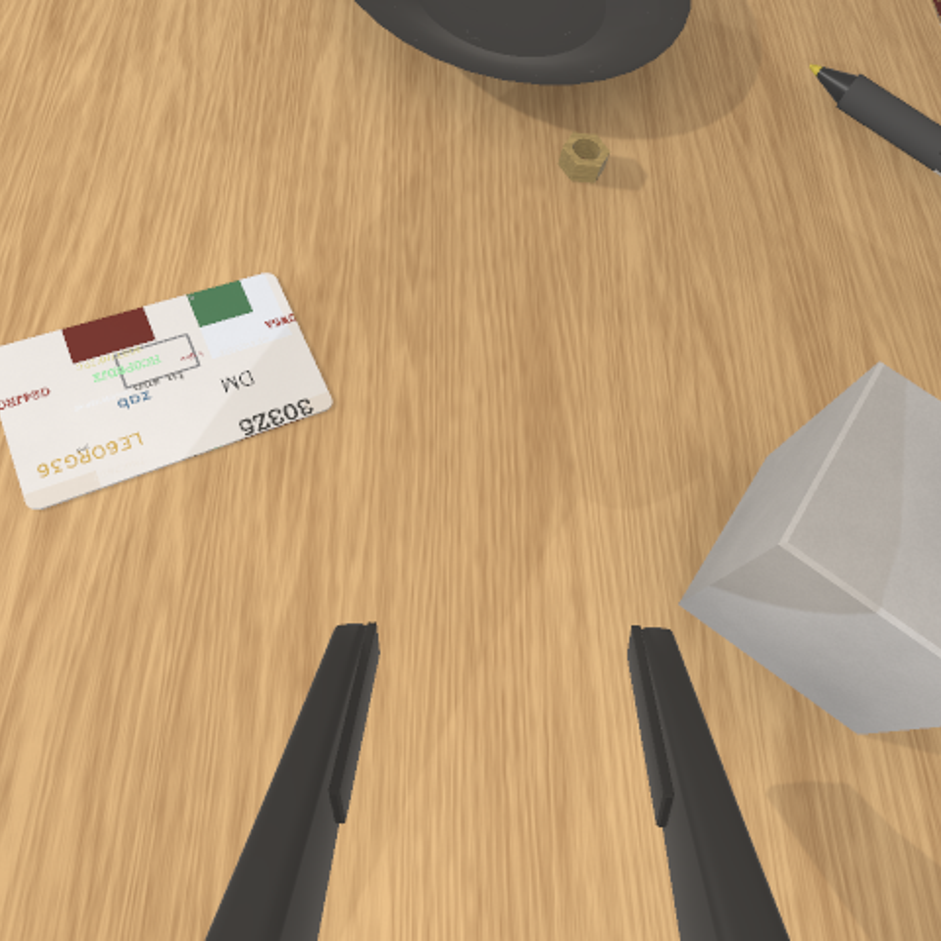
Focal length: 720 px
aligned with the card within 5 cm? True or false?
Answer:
false
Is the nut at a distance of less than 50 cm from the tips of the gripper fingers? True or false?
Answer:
true
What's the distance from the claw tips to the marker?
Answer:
About 29.0 cm straight-line.
